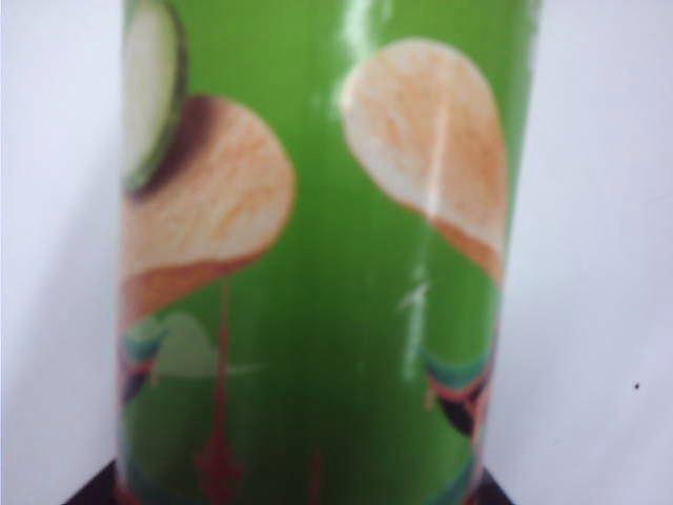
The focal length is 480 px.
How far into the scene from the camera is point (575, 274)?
131 mm

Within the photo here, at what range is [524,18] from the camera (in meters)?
0.118

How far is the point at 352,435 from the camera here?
6.5cm

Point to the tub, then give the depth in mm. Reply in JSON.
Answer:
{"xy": [326, 263], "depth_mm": 63}

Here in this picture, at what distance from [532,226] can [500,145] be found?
0.080 ft

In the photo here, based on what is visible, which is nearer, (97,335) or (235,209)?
(235,209)

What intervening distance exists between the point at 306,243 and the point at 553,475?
12.0 centimetres

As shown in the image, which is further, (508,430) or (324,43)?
(508,430)

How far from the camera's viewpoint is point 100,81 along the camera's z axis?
123 mm

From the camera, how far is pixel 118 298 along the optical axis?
0.397 ft

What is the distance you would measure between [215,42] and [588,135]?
103 mm

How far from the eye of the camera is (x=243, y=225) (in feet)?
0.208

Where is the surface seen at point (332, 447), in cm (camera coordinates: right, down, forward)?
(-0.2, 2.6, 6.5)

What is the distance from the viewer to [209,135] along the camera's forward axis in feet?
0.210

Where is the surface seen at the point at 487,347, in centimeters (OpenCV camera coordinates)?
(3.8, 2.5, 12.7)

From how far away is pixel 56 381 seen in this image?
13.3 centimetres

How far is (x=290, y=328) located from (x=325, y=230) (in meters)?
0.014
